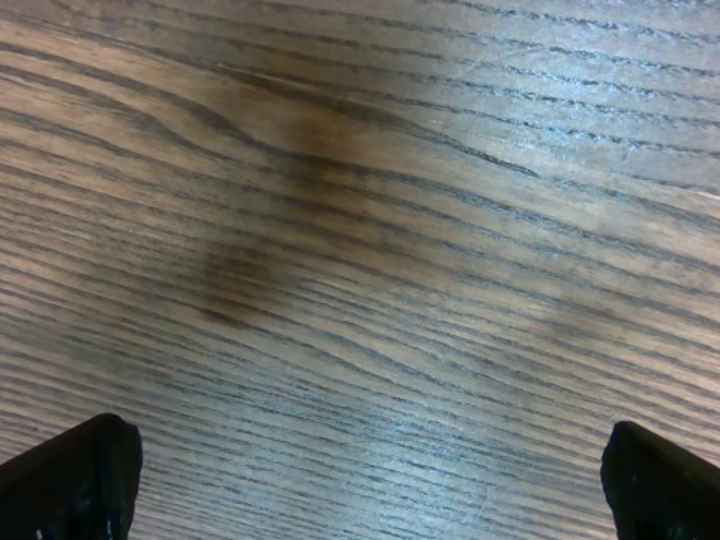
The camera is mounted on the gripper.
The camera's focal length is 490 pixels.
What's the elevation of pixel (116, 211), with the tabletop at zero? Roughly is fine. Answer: roughly 0cm
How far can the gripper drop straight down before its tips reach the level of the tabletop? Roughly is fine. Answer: roughly 3cm
